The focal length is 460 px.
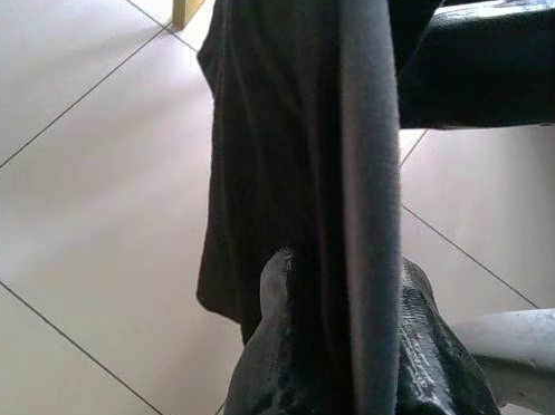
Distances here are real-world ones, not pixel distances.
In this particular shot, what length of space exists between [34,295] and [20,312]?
1.30 inches

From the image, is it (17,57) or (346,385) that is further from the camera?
(17,57)

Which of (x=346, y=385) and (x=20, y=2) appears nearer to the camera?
(x=346, y=385)

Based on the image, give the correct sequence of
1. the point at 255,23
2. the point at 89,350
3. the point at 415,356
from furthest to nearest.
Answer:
1. the point at 89,350
2. the point at 255,23
3. the point at 415,356

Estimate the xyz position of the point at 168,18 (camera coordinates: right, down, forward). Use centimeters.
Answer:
(-22.3, -38.4, 93.9)

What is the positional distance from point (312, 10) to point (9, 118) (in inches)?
36.33

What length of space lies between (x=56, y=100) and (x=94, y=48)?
5.08 inches

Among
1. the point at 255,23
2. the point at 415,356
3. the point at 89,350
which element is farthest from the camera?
the point at 89,350

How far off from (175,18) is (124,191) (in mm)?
379

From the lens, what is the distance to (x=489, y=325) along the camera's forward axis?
0.402 m

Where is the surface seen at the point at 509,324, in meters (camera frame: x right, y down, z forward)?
(0.205, 0.103, 0.385)

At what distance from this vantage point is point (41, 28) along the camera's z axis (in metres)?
0.892

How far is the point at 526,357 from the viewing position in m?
0.354

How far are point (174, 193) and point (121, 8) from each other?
40.8cm

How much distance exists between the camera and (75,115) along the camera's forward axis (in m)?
0.851

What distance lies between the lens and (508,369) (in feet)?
1.207

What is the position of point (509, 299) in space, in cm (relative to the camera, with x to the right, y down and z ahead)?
(46.6, 18.5, 87.7)

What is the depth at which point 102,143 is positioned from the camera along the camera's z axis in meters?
0.841

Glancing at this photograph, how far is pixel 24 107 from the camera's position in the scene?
845 mm

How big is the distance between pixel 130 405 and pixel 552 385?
0.601 m

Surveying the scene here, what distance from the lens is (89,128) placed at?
2.777 feet

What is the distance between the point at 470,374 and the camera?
0.201ft

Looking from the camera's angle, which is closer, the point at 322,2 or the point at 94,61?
the point at 322,2
